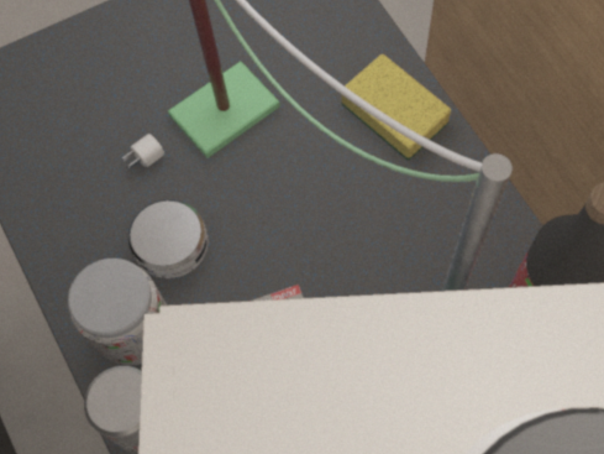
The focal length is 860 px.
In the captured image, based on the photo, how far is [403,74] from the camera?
3.404 feet

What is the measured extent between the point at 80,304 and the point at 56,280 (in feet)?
0.481

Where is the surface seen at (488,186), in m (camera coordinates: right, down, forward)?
(0.124, -0.027, 0.564)

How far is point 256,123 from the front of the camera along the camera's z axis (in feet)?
3.461

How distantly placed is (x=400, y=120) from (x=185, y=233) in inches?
11.14

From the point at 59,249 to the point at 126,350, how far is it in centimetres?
18.1

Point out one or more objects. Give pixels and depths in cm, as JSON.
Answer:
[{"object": "charger", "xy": [145, 151], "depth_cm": 101.7}, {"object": "sponge", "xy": [398, 104], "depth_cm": 102.1}, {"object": "jar", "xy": [114, 308], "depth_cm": 85.2}]

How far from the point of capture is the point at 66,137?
3.480 ft

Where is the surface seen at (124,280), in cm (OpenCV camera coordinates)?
(-17.5, 5.3, 86.4)

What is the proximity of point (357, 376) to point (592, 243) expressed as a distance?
415 millimetres

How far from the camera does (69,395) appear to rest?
1.570 m

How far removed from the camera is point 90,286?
0.863m

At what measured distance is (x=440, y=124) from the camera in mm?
1021

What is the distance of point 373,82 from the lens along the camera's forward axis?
3.396 feet

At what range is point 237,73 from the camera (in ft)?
3.509
